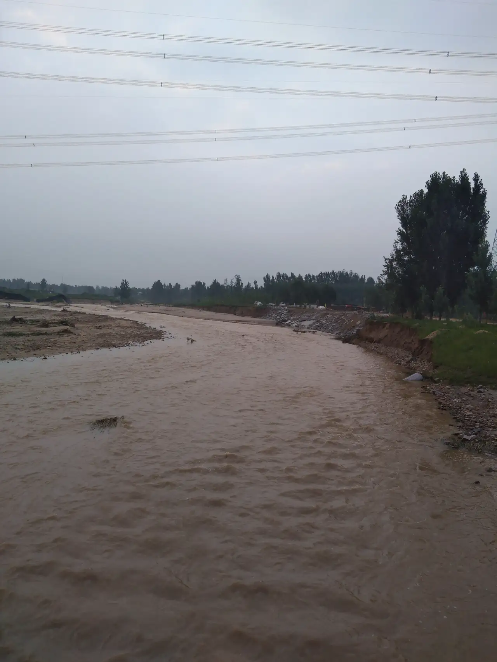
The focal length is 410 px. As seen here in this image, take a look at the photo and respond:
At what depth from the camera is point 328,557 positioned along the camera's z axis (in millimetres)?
4645

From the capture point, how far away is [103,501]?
5648 millimetres

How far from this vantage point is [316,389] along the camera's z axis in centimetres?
1371

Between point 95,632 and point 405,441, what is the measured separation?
711 cm

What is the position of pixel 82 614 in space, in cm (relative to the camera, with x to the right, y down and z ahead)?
(-148, 253, 363)

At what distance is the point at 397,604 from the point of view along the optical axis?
398cm

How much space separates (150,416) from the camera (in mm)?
9602

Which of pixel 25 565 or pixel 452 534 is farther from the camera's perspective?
pixel 452 534

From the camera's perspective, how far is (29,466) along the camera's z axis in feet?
22.0

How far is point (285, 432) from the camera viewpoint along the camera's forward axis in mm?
8984

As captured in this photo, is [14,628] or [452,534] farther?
[452,534]

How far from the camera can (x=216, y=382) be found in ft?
46.2

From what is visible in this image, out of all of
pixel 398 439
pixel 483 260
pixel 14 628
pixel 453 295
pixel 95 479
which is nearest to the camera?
pixel 14 628

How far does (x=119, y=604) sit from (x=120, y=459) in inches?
139

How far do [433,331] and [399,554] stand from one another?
19.1m

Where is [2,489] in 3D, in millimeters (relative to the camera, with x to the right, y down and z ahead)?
(-3557, 2294, 5906)

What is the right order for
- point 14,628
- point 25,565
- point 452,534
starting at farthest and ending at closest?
point 452,534, point 25,565, point 14,628

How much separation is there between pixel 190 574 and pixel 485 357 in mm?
13961

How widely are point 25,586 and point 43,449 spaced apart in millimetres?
3761

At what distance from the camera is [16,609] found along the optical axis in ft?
12.1

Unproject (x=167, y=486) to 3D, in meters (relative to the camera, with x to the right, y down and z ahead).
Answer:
(-1.23, 2.36, 6.19)

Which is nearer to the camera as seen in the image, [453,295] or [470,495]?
[470,495]

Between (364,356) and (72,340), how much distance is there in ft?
54.4
